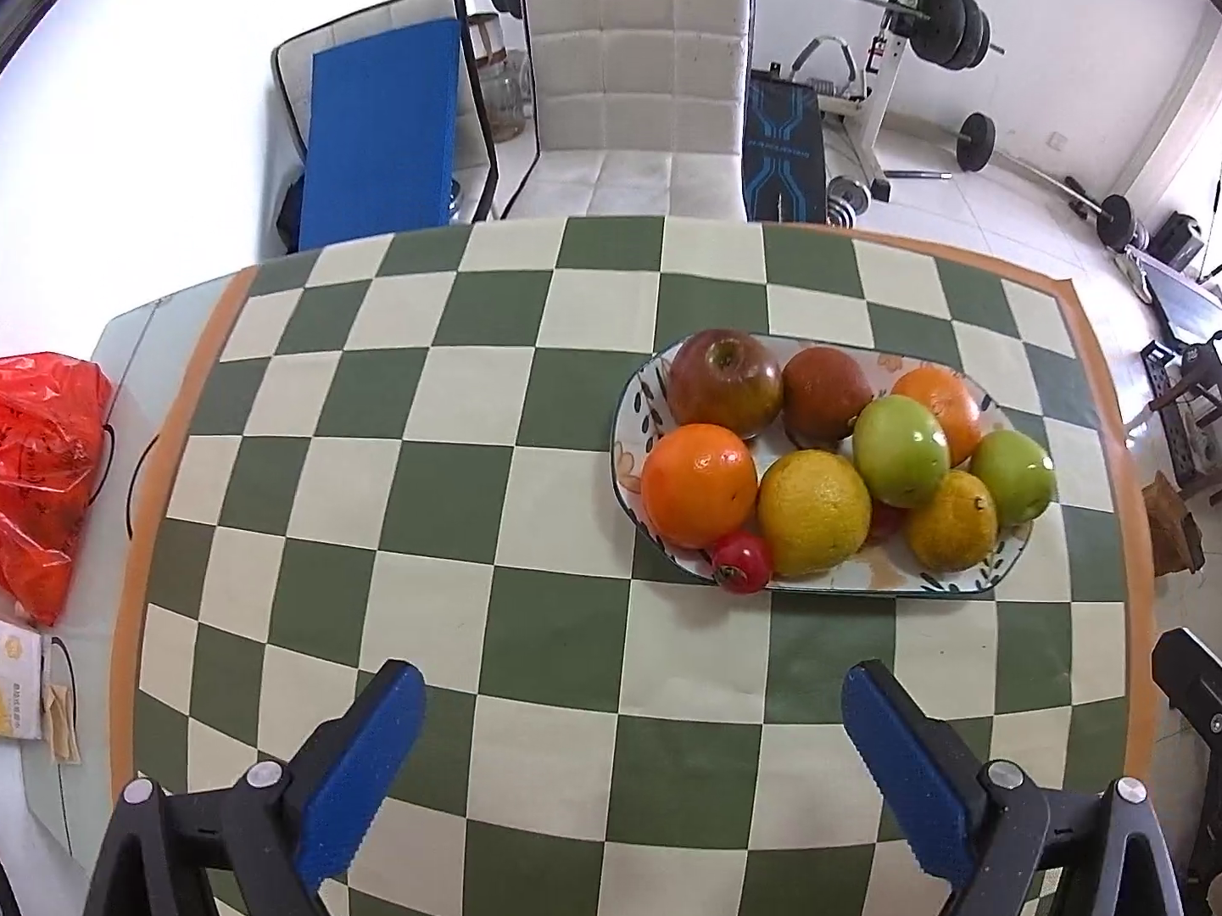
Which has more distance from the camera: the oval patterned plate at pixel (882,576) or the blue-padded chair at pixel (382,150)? The blue-padded chair
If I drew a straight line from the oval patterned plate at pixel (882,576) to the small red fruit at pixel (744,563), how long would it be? 91 mm
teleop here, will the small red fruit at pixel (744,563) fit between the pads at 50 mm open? Yep
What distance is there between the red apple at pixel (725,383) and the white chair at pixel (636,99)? 838 mm
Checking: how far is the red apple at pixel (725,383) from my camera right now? 251 mm
